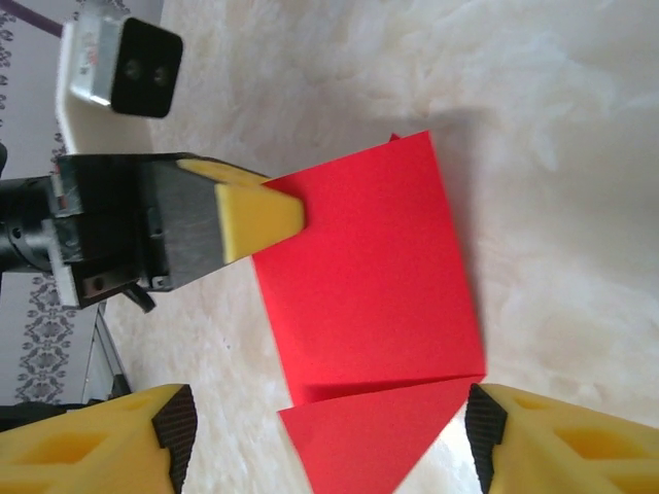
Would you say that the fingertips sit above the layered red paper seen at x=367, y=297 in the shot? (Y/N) N.
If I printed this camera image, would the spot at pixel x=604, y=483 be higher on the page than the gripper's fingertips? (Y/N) N.
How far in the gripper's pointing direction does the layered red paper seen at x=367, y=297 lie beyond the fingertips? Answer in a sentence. The layered red paper seen at x=367, y=297 lies ahead of the gripper tips, along the gripper axis, by 8.5 centimetres.
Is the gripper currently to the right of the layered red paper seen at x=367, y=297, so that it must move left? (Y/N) N
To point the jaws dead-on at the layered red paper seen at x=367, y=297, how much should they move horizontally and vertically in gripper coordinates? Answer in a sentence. Aligning the claw with the layered red paper seen at x=367, y=297 in the gripper's frame takes 1.6 centimetres to the right and 2.5 centimetres down.
